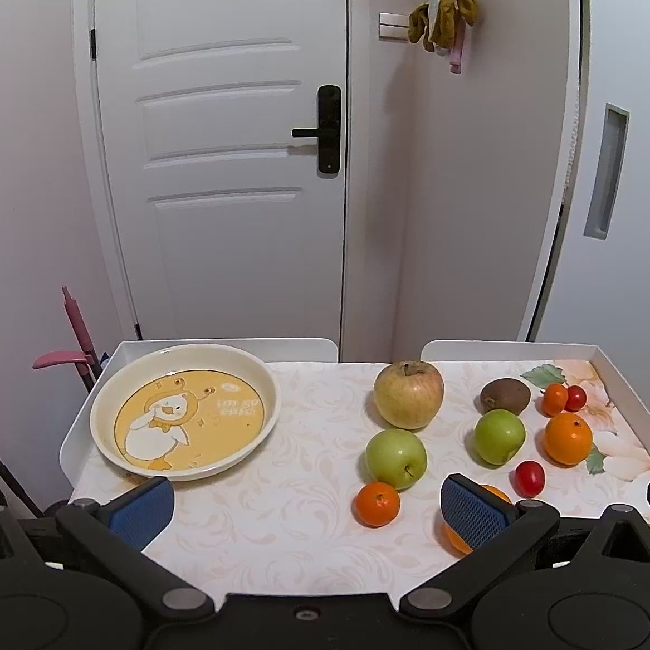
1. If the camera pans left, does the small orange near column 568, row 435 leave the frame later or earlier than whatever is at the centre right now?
earlier
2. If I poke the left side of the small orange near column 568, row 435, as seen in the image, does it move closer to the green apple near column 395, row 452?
no
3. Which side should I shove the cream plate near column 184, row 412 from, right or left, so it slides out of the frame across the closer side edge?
right
